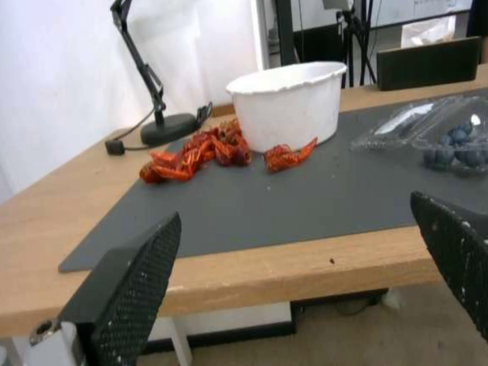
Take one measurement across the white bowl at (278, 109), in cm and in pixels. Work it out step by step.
True size: about 17.9 cm
Endpoints: (238, 118), (339, 98)
Size in pixels = sqrt((339 - 238)^2 + (118 - 98)^2) = 103 px
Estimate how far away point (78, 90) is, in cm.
86.2
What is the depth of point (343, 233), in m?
0.28
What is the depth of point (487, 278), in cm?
7.8
